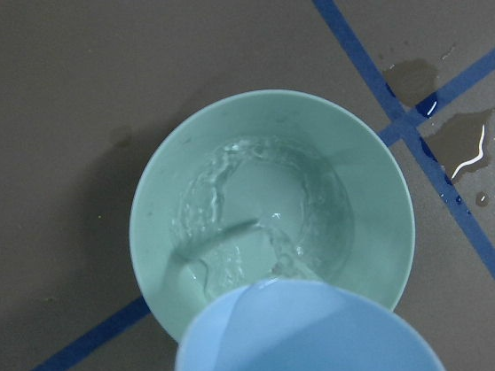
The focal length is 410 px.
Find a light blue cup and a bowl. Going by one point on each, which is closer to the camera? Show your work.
Light blue cup: at (282, 351), depth ≈ 15.4 cm
Bowl: at (272, 183), depth ≈ 21.2 cm
Comparison: 15.4 < 21.2
Answer: light blue cup
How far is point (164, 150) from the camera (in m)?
0.165
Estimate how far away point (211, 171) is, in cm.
20.4
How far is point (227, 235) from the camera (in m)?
0.210
